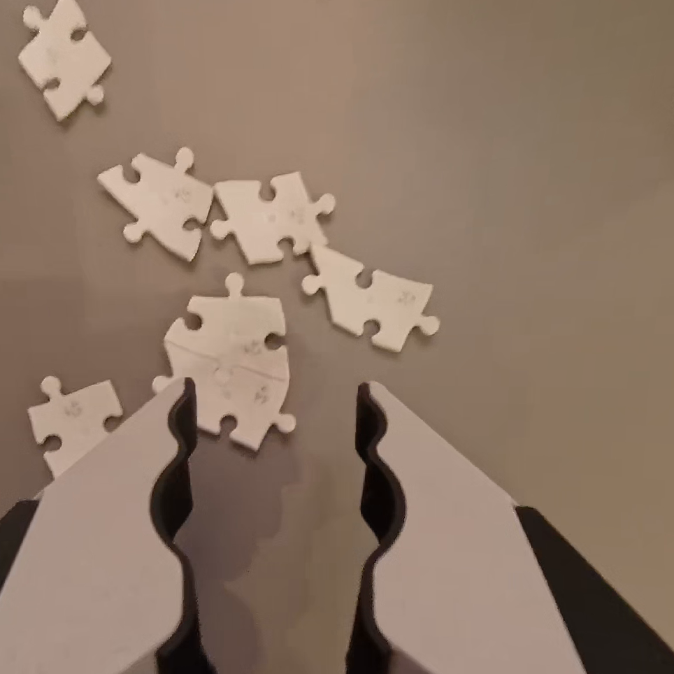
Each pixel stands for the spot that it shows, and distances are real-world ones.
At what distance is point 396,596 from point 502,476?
0.110m

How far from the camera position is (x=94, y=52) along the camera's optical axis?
201 mm

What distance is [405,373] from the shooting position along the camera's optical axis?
181 millimetres

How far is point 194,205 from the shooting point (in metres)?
0.189

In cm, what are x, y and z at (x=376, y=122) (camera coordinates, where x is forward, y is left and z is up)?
(20.5, -1.1, 6.7)

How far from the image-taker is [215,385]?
0.172 meters

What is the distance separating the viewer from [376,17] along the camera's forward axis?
0.705ft

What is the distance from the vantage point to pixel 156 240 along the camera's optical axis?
186 mm

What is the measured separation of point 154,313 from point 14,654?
0.131 meters

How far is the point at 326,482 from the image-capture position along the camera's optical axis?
0.169m

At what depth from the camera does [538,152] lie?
206 mm

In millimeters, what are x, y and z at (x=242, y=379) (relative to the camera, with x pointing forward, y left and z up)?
(173, 30, -15)

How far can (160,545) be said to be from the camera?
0.077 meters

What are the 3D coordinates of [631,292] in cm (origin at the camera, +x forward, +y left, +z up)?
(19.5, -9.1, 1.1)
